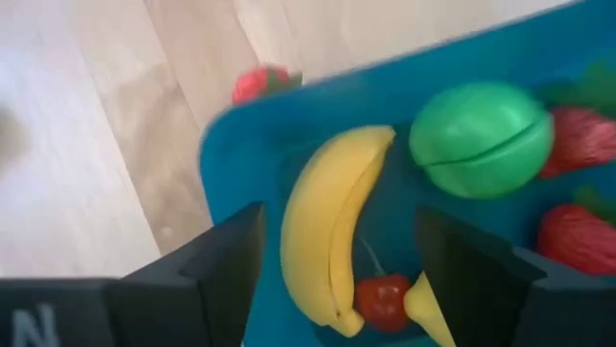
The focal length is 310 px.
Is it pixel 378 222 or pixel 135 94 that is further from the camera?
pixel 135 94

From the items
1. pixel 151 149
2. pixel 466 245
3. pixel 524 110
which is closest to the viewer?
pixel 466 245

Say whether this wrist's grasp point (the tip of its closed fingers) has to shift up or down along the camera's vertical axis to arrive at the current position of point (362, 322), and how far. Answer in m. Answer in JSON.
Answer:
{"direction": "down", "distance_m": 0.051}

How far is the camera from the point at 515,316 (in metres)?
0.06

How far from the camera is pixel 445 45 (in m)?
0.10

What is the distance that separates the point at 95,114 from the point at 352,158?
0.522 ft

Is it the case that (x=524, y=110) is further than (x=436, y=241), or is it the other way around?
(x=524, y=110)

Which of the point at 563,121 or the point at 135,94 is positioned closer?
the point at 563,121

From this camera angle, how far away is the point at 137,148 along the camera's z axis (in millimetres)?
180

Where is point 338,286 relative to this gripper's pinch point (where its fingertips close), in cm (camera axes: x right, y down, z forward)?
(0.3, 3.0, 2.2)

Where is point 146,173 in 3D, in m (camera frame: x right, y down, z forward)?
(-0.092, 0.002, 0.178)

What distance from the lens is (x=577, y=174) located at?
0.15 metres

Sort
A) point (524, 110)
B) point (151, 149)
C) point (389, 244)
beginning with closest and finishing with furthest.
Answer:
point (524, 110), point (389, 244), point (151, 149)

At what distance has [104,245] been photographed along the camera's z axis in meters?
0.17

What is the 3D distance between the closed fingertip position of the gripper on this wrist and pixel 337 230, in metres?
0.02

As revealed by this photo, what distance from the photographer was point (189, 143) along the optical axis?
0.18 m

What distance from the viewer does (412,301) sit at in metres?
0.13

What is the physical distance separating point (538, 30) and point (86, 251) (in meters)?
0.24

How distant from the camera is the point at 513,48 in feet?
0.39

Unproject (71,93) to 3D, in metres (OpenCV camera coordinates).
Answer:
(-0.144, -0.047, 0.189)

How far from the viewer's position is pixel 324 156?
131mm

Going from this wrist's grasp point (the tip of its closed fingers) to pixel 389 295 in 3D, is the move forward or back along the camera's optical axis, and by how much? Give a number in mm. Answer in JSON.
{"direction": "forward", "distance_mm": 26}

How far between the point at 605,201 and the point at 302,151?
14.6 cm

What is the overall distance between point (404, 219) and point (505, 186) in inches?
1.92

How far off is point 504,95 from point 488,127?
1.4 cm

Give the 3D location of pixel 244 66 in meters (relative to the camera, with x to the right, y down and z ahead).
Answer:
(-0.036, -0.060, 0.179)

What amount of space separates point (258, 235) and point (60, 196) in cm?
15.3
